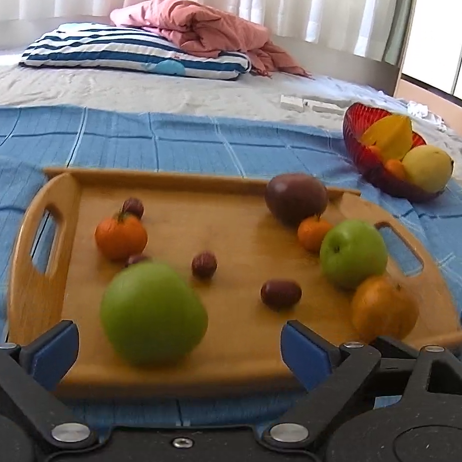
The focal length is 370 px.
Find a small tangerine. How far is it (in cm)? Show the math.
Position in the image: (314, 232)
Endpoints: (304, 248), (320, 217)
Apparent span = sqrt((320 - 304)^2 + (248 - 217)^2) = 35 px
Actual span: about 3.2 cm
Depth = focal length * actual span / apparent span = 370 * 3.2 / 35 = 33.8 cm
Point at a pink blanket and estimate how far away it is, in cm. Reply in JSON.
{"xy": [209, 31], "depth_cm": 101.4}
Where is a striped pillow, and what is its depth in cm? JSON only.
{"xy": [129, 51], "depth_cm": 99.5}
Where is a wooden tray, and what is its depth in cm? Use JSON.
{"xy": [45, 300], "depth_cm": 23.4}
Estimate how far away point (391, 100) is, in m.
1.31
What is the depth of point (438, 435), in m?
0.05
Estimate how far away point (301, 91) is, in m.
1.10
